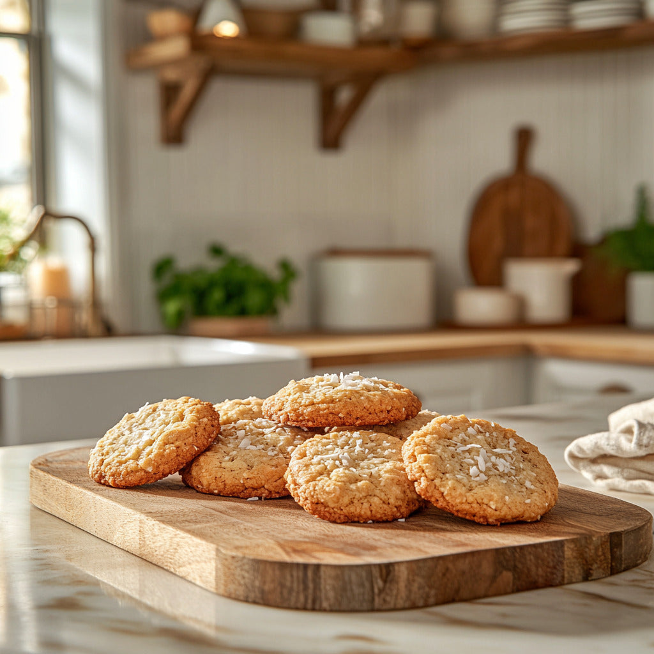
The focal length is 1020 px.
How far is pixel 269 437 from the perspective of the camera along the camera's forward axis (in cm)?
81

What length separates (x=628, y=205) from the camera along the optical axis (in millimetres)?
2996

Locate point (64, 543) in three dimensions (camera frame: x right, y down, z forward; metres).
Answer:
(-0.19, 0.16, 0.75)

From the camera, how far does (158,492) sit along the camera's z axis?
2.58 ft

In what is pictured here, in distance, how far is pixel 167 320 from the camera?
285cm

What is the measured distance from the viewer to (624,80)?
2.96m

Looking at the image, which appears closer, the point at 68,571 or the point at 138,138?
the point at 68,571

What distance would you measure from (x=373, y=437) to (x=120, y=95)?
7.69 feet

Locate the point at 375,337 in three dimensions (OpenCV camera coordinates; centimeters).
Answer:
(13, 3, 282)

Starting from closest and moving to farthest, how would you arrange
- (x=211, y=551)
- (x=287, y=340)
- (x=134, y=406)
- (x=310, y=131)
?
1. (x=211, y=551)
2. (x=134, y=406)
3. (x=287, y=340)
4. (x=310, y=131)

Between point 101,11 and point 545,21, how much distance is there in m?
1.23

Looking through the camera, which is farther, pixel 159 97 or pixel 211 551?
pixel 159 97

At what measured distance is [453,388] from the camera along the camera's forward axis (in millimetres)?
2537

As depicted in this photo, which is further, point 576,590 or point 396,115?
point 396,115

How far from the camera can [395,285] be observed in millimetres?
3033

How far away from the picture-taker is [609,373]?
2.44 meters

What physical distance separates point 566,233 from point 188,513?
254cm

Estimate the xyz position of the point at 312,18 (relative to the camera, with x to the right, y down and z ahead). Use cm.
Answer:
(-4, -87, 288)

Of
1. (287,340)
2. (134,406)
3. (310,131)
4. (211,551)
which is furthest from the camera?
(310,131)

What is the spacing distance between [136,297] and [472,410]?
3.45 feet

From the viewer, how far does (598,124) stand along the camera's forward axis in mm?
3027

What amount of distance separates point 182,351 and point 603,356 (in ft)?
3.65

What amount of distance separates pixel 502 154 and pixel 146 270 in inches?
46.1
